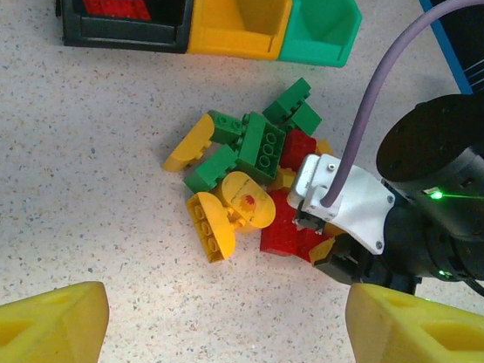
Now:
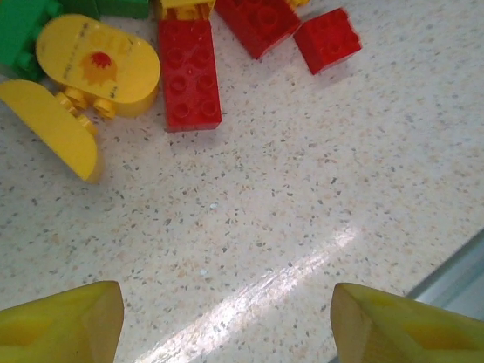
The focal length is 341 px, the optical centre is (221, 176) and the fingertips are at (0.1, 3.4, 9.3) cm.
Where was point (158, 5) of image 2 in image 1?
[277, 183]
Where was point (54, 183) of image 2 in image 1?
[189, 254]
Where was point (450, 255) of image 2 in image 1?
out of view
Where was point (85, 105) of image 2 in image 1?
[229, 217]
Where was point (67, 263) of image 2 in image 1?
[180, 307]
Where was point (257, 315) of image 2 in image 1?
out of view
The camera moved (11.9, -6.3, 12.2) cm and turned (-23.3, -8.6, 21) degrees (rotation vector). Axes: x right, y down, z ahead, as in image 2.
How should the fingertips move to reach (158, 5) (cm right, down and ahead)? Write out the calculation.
Match in image 1: (277, 183)
Lens distortion: small
Corrected for the turn = (277, 183) rotated by (23.3, 8.6, -21) degrees = (310, 3)
Disparity in x = 310 - 158 = 152 px
Pixels from centre = 310 - 221 = 89 px
Depth = (focal length × move right - pixels from centre × move ahead) / disparity = (341 × 11.9 - 89 × 12.2) / 152 = (4057.9 - 1085.8) / 152 = 2972.1 / 152 = 19.6 cm
Right of the camera ≈ -3.7 cm
Down from the camera ≈ -10.0 cm
Offset = (right, down, depth) - fingertips = (-3.7, -10.0, 19.6) - (0.1, 3.4, 9.3) = (-3.8, -13.4, 10.3) cm
Between the fingers? no
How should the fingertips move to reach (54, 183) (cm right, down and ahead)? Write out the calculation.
Match in image 1: (189, 254)
Lens distortion: small
Corrected for the turn = (189, 254) rotated by (23.3, 8.6, -21) degrees = (244, 113)
Disparity in x = 244 - 54 = 190 px
Pixels from centre = 244 - 221 = 23 px
Depth = (focal length × move right - pixels from centre × move ahead) / disparity = (341 × 11.9 - 23 × 12.2) / 190 = (4057.9 - 280.6) / 190 = 3777.3 / 190 = 19.9 cm
Right of the camera = (x - centre x) × depth / focal length = (54 - 221) × 19.9 / 341 = -9.7 cm
Down from the camera = (y - centre y) × depth / focal length = (183 - 176) × 19.9 / 341 = 0.4 cm
Offset = (right, down, depth) - fingertips = (-9.7, 0.4, 19.9) - (0.1, 3.4, 9.3) = (-9.8, -3.0, 10.6) cm
Between the fingers? no
